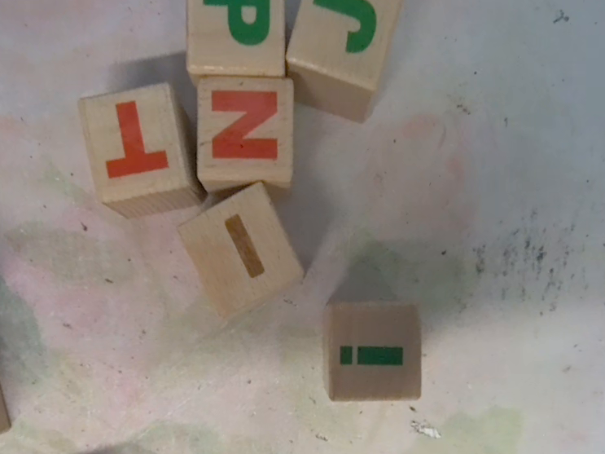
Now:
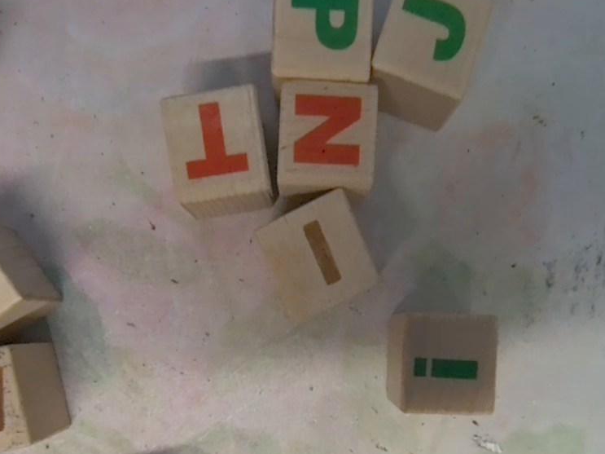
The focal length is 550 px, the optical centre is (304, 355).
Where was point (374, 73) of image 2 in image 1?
[289, 67]
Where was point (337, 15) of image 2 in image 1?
[249, 11]
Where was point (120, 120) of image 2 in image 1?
[48, 122]
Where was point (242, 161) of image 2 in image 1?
[161, 159]
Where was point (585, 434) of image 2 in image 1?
[520, 416]
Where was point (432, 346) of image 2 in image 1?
[357, 334]
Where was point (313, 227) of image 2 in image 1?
[234, 222]
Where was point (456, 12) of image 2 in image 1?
[366, 4]
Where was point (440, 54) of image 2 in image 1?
[352, 46]
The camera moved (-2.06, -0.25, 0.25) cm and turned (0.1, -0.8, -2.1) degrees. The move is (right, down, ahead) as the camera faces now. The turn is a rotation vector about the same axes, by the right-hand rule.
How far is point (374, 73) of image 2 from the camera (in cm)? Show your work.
In image 1: (289, 67)
Lens distortion: small, but non-square pixels can throw off triangulation
Depth by eye ≈ 16.9 cm
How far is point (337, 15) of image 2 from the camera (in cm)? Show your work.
In image 1: (249, 11)
Lens distortion: small, but non-square pixels can throw off triangulation
Depth by eye ≈ 16.4 cm
